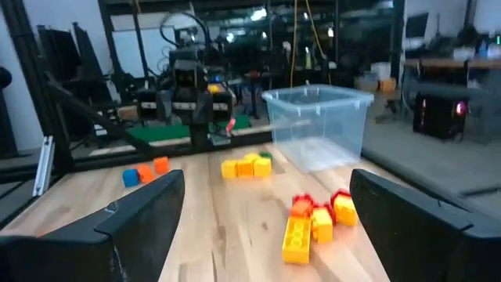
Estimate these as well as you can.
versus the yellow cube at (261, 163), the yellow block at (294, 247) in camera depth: closer
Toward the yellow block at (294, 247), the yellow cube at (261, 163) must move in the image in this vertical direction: down.
